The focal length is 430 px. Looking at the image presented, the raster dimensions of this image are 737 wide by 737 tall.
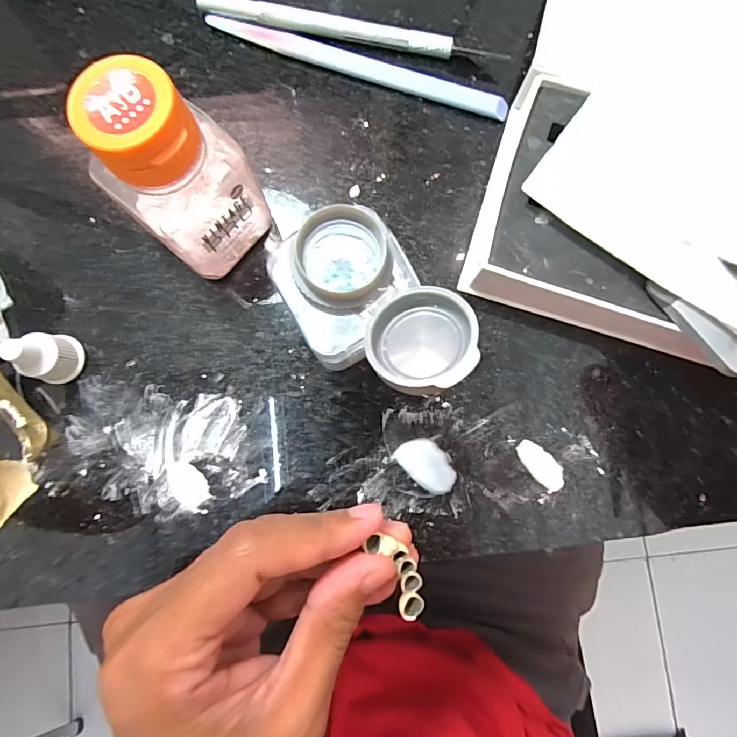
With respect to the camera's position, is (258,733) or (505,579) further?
(505,579)

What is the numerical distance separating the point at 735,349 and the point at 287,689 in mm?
191

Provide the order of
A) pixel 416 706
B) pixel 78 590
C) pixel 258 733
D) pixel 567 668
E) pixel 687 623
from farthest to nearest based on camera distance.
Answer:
pixel 687 623 > pixel 567 668 > pixel 416 706 > pixel 78 590 > pixel 258 733

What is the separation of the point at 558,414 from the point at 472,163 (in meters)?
0.116

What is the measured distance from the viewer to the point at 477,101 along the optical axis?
0.192m

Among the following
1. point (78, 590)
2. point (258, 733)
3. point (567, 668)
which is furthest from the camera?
point (567, 668)

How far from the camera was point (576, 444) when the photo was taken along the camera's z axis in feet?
0.584

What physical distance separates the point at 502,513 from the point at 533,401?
0.048 meters

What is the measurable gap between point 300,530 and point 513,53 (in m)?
0.217

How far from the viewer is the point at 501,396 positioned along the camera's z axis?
0.180m

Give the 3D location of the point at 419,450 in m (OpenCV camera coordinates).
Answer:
(0.021, 0.034, 0.177)

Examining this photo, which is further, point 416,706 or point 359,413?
point 416,706

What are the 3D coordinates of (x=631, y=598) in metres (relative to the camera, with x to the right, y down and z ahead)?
(0.546, 0.478, 0.891)

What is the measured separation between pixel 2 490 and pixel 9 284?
0.324 feet

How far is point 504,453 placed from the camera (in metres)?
0.177

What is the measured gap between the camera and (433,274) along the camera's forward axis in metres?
0.186

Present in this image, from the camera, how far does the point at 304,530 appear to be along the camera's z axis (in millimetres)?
133

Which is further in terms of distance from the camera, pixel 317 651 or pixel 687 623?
pixel 687 623

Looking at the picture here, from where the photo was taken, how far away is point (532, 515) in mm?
174

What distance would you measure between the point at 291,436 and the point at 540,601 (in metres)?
0.351

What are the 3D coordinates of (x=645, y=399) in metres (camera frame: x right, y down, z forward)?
(0.116, 0.013, 0.180)

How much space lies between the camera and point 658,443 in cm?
17.8

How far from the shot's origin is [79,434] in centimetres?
17.4
